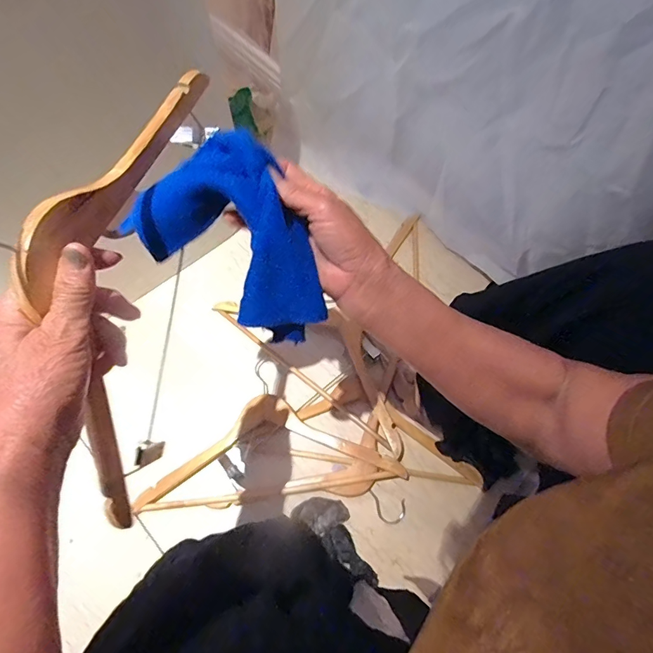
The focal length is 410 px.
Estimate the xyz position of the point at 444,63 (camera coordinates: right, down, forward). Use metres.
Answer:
(0.156, -0.346, 0.538)

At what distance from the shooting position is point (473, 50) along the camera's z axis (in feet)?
1.638

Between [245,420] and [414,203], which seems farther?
[414,203]

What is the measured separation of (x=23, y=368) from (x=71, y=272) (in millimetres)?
60

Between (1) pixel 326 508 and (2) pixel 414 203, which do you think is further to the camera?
(2) pixel 414 203

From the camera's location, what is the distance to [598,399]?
0.301 m

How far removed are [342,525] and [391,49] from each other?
69.5 cm

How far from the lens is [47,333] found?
0.228 metres

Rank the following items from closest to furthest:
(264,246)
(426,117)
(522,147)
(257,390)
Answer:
1. (264,246)
2. (522,147)
3. (426,117)
4. (257,390)

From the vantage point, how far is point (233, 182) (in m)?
0.304

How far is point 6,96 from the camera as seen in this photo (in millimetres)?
425

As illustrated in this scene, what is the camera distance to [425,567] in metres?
0.593

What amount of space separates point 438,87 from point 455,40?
0.068 meters

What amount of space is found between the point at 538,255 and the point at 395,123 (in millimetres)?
308

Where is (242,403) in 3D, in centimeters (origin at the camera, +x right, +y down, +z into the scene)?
(-14.5, 13.3, 70.6)

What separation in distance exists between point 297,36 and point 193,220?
1.668ft

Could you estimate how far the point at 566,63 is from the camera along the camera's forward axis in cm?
42.6

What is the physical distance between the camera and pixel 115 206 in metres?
0.284

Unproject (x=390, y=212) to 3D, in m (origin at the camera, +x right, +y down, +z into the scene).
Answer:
(0.125, -0.224, 0.804)

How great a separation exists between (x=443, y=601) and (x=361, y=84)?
0.686 metres

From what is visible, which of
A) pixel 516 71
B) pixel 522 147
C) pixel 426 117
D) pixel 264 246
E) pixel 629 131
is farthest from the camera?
pixel 426 117

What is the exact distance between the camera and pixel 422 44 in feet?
1.767

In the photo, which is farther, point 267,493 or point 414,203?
point 414,203
